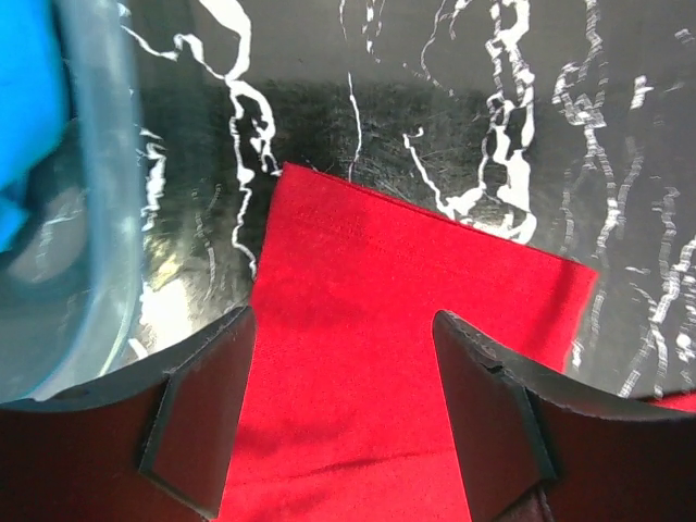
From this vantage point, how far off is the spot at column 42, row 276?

7.5 inches

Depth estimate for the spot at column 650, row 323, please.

10.4 inches

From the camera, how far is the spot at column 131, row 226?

7.6 inches

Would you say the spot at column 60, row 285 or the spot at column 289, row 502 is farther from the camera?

The spot at column 289, row 502

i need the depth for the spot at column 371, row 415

9.4 inches

